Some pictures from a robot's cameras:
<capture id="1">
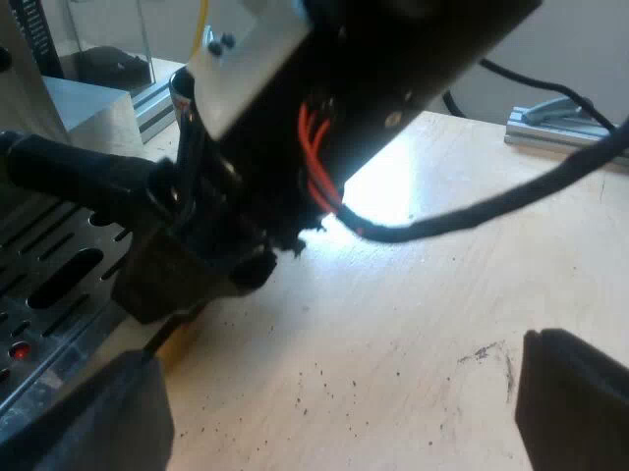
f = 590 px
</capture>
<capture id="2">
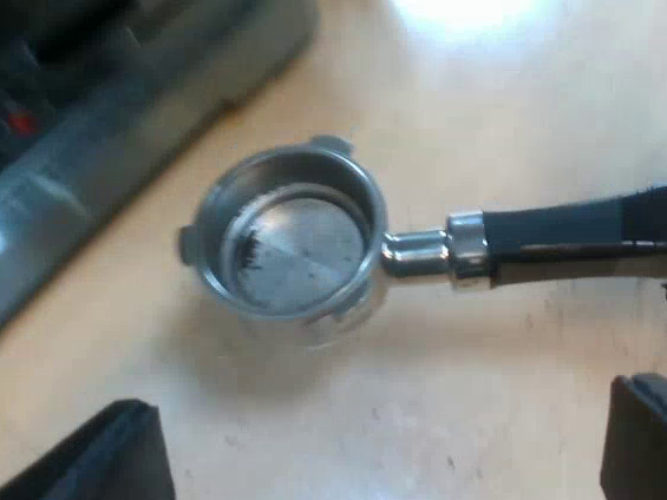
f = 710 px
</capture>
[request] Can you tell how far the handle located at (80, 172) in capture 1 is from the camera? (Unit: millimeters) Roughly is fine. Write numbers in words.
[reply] two hundred seventy-one millimetres
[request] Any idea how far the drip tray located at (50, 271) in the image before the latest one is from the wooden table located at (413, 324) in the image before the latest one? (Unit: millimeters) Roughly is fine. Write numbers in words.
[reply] two hundred thirty-three millimetres
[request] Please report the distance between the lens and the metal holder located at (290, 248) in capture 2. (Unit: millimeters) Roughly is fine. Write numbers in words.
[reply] two hundred sixty-four millimetres
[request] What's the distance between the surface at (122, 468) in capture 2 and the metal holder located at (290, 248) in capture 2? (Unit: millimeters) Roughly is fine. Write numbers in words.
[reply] one hundred sixty-six millimetres
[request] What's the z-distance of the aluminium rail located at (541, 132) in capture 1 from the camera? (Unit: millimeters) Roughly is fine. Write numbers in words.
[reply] five hundred seventy millimetres
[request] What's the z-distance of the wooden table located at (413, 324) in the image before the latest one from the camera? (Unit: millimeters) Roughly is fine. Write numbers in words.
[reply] four hundred six millimetres
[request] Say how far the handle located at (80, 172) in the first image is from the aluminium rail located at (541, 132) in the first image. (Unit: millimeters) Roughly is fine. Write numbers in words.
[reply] four hundred forty-two millimetres
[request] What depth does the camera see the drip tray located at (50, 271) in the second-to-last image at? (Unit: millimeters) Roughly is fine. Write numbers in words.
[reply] three hundred sixty-two millimetres
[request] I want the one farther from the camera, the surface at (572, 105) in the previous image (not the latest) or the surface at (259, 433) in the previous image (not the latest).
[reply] the surface at (572, 105) in the previous image (not the latest)
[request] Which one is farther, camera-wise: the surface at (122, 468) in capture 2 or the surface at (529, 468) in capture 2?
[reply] the surface at (529, 468) in capture 2
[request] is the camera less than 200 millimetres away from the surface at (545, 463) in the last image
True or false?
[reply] false
